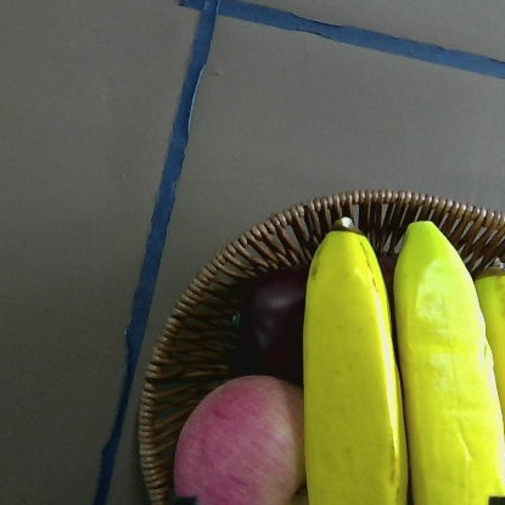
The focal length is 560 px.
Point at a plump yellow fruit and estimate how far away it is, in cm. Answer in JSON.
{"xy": [447, 365], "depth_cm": 20.9}
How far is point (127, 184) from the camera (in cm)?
31.3
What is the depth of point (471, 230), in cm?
27.8
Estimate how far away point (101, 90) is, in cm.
31.2
